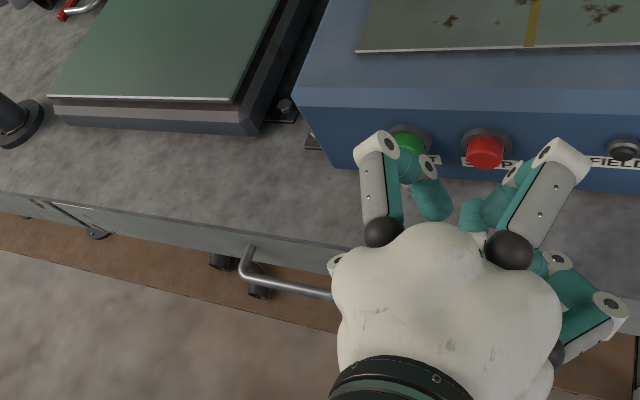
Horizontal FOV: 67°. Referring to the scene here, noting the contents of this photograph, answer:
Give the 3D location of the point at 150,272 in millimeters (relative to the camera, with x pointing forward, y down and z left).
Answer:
(1332, 198, 463)

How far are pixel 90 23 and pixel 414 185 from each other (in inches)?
27.58

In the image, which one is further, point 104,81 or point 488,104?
point 104,81

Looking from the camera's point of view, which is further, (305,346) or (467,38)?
(305,346)

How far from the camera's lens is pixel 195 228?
0.552m

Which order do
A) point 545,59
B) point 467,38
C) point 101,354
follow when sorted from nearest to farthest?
point 545,59
point 467,38
point 101,354

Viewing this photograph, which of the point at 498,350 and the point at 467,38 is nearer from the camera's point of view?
the point at 498,350

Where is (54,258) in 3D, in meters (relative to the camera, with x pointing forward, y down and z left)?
(1.490, 0.179, 0.811)

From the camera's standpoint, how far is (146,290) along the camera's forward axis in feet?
5.131

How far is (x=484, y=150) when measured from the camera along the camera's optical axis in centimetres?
32.8

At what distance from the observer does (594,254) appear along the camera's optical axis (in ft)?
1.131

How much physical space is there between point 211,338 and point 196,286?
0.224 metres

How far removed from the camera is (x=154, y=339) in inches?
57.58

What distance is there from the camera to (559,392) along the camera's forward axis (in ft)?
3.417

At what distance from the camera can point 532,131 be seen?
31.9cm

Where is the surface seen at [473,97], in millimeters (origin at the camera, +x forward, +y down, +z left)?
(316, -66, -99)

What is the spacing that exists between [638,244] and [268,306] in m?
0.914

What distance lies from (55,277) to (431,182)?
180.0 centimetres

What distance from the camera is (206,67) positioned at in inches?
20.20

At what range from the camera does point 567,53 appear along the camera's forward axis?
0.993ft

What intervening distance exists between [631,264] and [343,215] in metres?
0.218

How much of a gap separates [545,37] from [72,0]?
2.541 feet

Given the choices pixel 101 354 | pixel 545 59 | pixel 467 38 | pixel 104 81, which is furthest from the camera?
pixel 101 354
